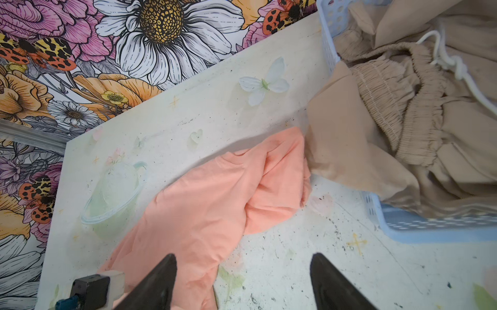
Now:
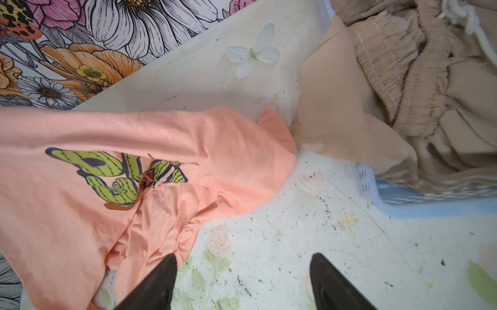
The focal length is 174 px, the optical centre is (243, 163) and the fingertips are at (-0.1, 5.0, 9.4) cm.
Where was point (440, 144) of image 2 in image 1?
[439, 173]
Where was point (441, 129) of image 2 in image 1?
[439, 160]
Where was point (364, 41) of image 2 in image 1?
[367, 81]
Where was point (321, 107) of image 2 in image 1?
[329, 139]
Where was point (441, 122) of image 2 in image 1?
[439, 154]
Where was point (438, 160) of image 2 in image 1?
[438, 187]
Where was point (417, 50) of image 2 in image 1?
[414, 91]
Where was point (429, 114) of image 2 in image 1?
[428, 147]
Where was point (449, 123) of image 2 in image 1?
[446, 155]
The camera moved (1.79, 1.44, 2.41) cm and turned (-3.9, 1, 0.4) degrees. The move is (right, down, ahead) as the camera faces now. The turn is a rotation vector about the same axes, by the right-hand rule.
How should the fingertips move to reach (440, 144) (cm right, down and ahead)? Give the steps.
Same point in image 1: (439, 173)
Lens distortion: small, but non-square pixels can throw off triangulation
Depth by eye ≈ 18.8 cm
Right of the camera = (x − centre x) × depth / focal length = (440 − 243) × 18.8 / 174 = 21.3 cm
Down from the camera = (y − centre y) × depth / focal length = (144 − 163) × 18.8 / 174 = -2.1 cm
Offset = (right, down, depth) − fingertips = (21.3, -2.1, 18.8) − (-0.1, 5.0, 9.4) = (21.4, -7.1, 9.4) cm
If I closed now, would that point be between the fingertips? no
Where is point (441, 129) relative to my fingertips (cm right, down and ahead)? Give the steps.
Same point in image 1: (439, 160)
Lens distortion: small, but non-square pixels can throw off triangulation
Depth by eye ≈ 18.4 cm
Right of the camera = (x − centre x) × depth / focal length = (441 − 243) × 18.4 / 174 = 20.9 cm
Down from the camera = (y − centre y) × depth / focal length = (129 − 163) × 18.4 / 174 = -3.6 cm
Offset = (right, down, depth) − fingertips = (20.9, -3.6, 18.4) − (-0.1, 5.0, 9.4) = (21.0, -8.6, 9.0) cm
If I closed now, would that point be between the fingertips? no
